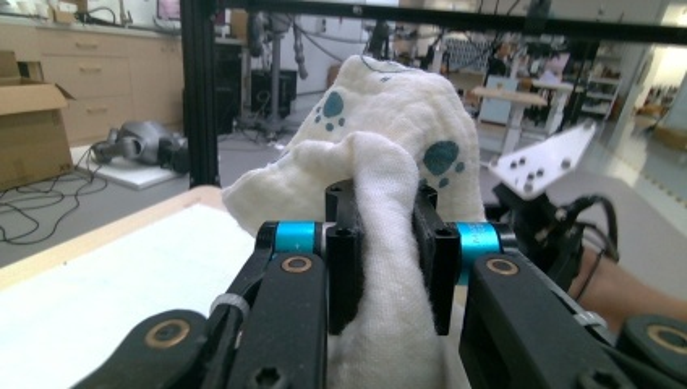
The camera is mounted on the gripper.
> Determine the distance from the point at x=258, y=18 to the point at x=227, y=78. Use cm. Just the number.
64
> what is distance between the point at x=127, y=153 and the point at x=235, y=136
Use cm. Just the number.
113
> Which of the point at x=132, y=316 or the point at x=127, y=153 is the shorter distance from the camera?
point at x=132, y=316
